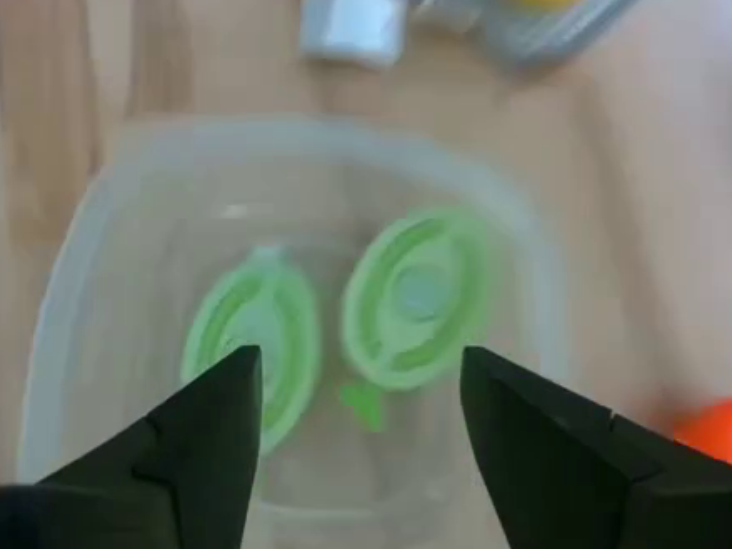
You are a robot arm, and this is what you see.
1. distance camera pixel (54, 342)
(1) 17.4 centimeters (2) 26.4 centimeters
(1)
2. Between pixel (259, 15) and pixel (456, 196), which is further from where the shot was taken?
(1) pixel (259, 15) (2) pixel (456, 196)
(1)
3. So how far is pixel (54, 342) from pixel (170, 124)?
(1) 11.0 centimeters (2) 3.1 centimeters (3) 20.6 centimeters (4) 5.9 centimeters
(1)
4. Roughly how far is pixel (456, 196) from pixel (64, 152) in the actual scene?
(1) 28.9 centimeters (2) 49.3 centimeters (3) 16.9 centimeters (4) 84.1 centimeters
(3)
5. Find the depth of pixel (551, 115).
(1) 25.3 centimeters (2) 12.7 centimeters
(1)
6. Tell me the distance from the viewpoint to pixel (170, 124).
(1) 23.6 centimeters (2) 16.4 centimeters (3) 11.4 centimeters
(1)
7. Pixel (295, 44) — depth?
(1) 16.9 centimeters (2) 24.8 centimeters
(2)
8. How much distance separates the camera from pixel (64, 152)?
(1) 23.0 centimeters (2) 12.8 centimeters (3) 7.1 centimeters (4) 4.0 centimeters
(1)
